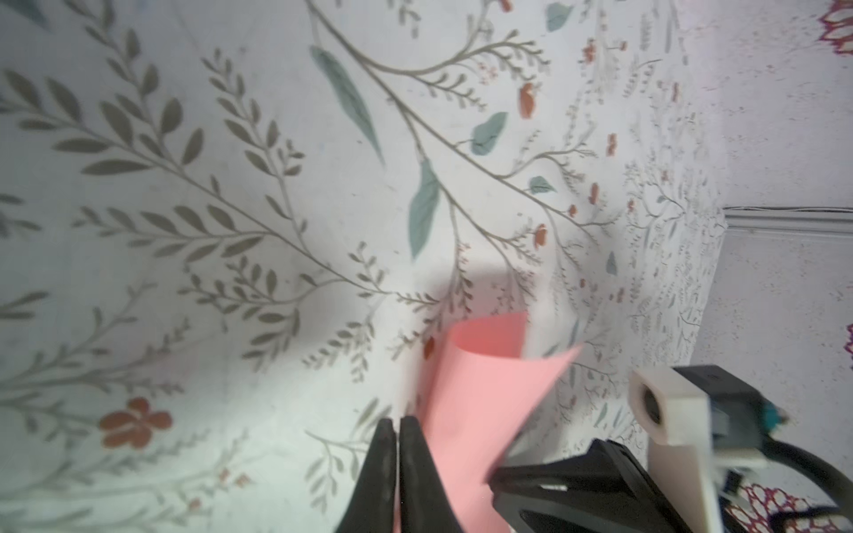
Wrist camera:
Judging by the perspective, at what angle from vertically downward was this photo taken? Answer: 42°.
